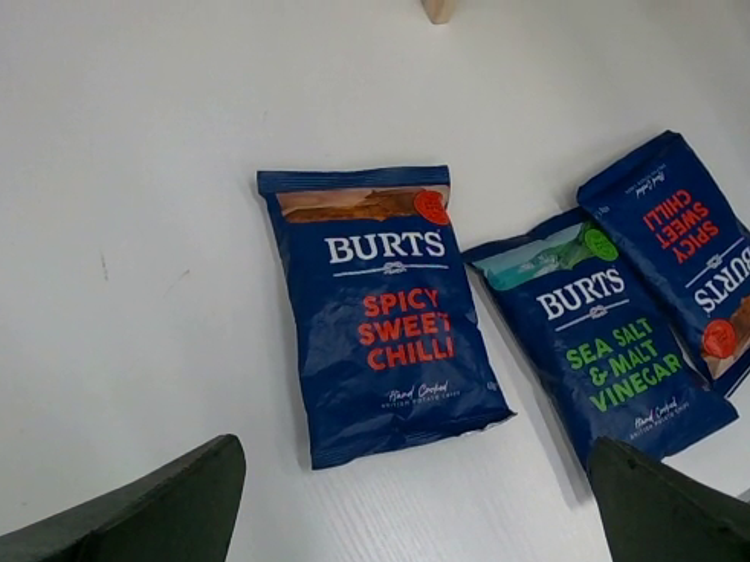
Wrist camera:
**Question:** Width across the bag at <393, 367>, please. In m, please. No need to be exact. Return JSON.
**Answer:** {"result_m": 0.12}

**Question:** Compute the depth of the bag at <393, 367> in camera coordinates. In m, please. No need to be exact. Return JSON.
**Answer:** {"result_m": 0.36}

